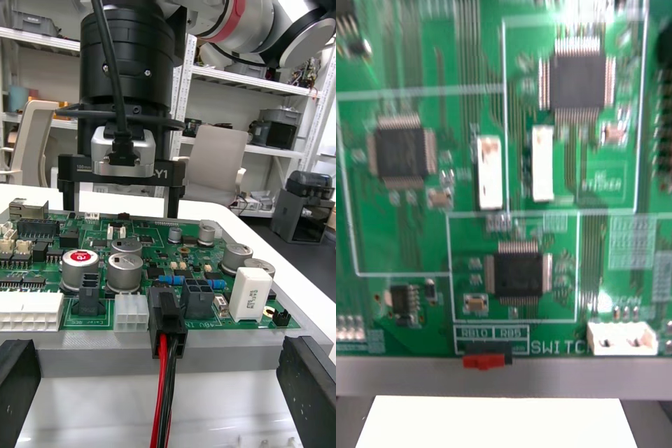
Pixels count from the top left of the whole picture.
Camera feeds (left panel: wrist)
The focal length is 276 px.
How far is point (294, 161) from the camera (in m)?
2.923
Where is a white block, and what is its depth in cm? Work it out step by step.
Pixel: (250, 293)
Opposite edges: (243, 320), (257, 267)
Size in pixels = sqrt((257 - 243)^2 + (320 - 267)^2) = 55 px
True size ≈ 2.6 cm
Depth = focal length * true size / size in pixels = 276 * 2.6 / 55 = 13.0 cm
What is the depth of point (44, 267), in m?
0.157
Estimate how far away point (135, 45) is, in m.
0.218
